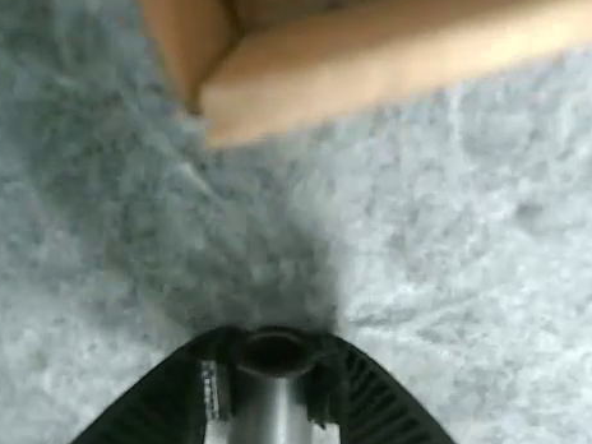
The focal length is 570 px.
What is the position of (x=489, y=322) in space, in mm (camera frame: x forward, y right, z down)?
(117, 40, 21)

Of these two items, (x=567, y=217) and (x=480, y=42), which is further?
(x=567, y=217)

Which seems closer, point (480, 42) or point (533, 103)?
point (480, 42)

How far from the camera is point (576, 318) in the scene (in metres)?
0.116

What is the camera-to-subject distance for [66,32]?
0.333ft

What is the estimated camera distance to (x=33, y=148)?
10.8cm

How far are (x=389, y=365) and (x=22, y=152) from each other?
0.277 feet

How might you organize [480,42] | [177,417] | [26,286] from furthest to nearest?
[26,286]
[177,417]
[480,42]

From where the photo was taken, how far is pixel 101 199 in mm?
111

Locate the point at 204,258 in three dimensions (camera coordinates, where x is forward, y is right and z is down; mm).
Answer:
(114, -18, 7)

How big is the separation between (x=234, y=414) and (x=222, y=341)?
14 millimetres

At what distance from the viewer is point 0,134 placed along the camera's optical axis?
108mm

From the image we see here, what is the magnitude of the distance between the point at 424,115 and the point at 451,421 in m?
0.068

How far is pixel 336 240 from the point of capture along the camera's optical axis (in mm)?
112

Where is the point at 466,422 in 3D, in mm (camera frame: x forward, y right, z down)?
(126, 38, 44)

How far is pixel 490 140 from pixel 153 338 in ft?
0.256

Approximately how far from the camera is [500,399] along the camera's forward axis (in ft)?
0.404

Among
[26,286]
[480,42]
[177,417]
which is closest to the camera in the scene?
[480,42]

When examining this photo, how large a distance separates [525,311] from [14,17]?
0.360ft

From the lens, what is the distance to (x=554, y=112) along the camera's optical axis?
0.103 meters

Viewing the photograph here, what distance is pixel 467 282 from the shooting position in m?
0.114

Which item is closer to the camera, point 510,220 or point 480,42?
point 480,42

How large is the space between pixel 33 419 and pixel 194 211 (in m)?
0.063
